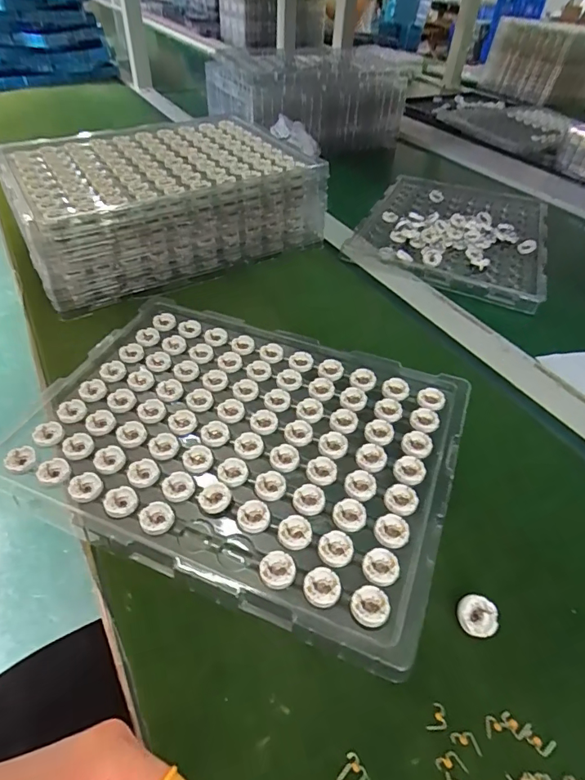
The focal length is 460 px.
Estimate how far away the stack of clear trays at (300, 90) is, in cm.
97.9
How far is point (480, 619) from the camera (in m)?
0.279
